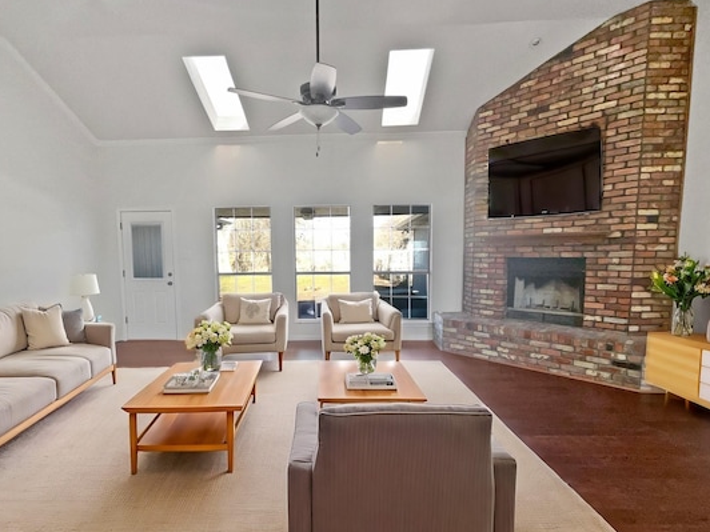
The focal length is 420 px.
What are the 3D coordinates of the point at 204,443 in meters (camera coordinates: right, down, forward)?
(-0.98, 1.16, 2.61)

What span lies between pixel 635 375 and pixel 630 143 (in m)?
2.33

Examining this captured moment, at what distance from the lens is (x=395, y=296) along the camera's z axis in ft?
21.5

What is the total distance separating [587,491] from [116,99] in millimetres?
6440

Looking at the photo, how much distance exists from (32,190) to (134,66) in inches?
74.6

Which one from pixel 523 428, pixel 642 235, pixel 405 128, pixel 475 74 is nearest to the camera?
pixel 523 428

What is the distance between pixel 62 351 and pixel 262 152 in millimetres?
3843

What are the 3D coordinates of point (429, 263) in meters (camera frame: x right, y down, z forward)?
(1.13, -0.03, 6.50)

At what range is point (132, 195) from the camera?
628 centimetres

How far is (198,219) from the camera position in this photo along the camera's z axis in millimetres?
6353

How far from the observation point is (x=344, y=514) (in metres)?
1.50

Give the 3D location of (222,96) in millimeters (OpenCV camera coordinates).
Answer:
(-1902, -2403, 5967)

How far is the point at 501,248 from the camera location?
5626 millimetres

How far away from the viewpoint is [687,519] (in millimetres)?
2257

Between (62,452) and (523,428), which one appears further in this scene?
(523,428)

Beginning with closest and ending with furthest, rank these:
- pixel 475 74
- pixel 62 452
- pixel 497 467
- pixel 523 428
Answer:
pixel 497 467
pixel 62 452
pixel 523 428
pixel 475 74

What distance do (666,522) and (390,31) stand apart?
4691 millimetres

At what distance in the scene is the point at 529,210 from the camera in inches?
204

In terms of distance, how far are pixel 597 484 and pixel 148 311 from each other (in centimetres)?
614

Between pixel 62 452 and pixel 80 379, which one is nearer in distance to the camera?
pixel 62 452

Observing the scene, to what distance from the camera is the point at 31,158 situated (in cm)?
476

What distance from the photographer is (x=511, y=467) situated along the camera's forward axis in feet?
5.14

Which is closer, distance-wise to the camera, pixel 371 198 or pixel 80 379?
pixel 80 379
